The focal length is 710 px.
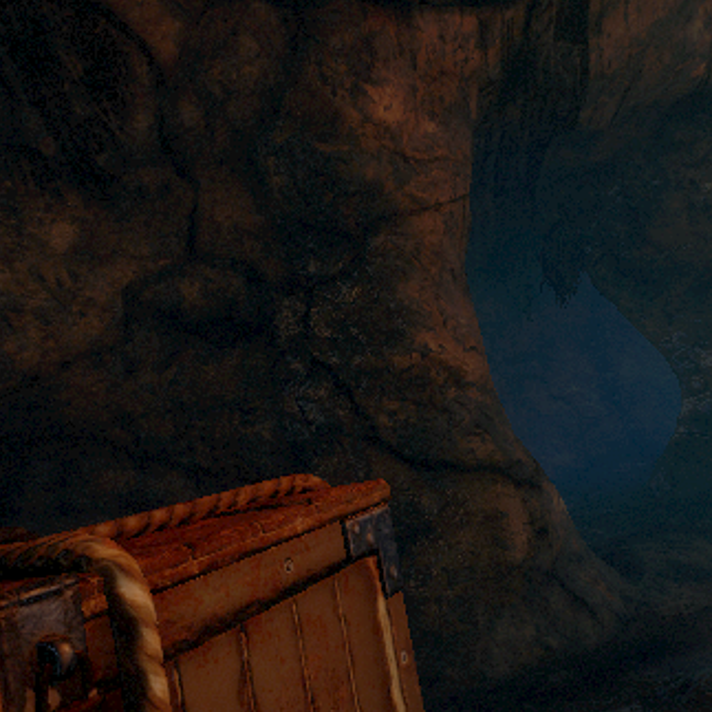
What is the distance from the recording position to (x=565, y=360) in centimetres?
1635

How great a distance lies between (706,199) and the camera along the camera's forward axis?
27.7 feet

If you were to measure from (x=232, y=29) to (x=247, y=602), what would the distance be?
4.66 m

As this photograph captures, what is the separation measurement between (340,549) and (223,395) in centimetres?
420

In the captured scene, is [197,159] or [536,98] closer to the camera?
[197,159]

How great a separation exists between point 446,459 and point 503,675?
58.9 inches

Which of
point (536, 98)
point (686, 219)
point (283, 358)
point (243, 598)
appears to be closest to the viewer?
point (243, 598)

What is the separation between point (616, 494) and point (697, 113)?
6.06m

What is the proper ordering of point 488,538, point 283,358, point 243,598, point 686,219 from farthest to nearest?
point 686,219 → point 283,358 → point 488,538 → point 243,598

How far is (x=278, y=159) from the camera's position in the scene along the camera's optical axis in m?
5.48

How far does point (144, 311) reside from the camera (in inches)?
209

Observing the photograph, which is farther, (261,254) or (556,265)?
(556,265)

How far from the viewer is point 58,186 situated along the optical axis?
4.80 m

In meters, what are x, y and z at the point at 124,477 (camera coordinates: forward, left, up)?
(5.48, 1.74, -0.91)

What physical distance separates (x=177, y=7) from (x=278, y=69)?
0.89 meters

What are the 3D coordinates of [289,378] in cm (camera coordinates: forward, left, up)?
(572, 52, -17)

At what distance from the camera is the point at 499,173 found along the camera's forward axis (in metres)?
10.1

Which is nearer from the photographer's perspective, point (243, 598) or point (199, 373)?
point (243, 598)

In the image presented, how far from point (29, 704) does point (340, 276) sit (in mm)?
4876

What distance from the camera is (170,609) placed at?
1.10 metres

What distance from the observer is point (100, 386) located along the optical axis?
517 centimetres

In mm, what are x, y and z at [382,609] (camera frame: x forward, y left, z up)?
(1668, -66, -589)

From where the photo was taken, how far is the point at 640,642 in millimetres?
5057
